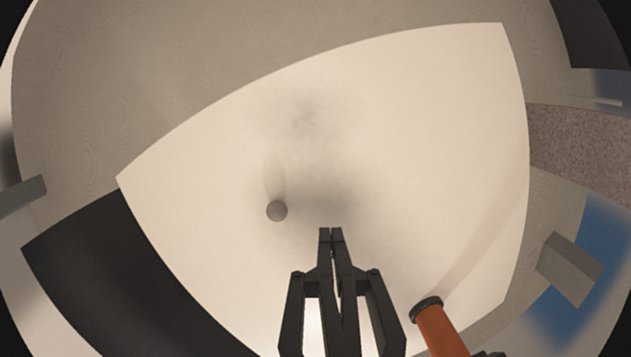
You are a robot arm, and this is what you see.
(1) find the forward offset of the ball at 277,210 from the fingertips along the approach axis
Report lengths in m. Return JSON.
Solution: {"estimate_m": 0.093}
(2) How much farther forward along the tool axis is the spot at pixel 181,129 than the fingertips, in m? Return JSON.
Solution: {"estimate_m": 0.109}
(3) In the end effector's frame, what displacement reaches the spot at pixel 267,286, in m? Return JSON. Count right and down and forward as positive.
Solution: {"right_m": -0.099, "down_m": 0.184, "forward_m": 0.127}
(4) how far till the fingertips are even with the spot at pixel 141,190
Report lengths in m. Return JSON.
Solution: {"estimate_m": 0.107}
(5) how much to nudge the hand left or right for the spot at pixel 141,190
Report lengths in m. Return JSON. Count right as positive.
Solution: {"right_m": -0.315}
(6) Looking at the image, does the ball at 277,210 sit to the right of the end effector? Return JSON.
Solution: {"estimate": false}
